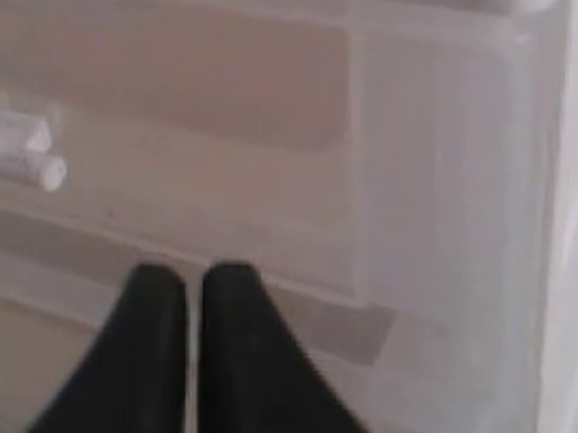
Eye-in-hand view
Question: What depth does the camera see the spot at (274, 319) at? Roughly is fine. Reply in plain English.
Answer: It's 4 in away.

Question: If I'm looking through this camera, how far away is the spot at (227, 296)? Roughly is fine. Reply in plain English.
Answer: 4 in or so.

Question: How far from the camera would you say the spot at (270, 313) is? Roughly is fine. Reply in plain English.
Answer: That's 4 in.

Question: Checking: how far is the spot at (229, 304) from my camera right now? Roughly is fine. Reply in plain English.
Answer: The camera is 4 in from the spot at (229, 304).

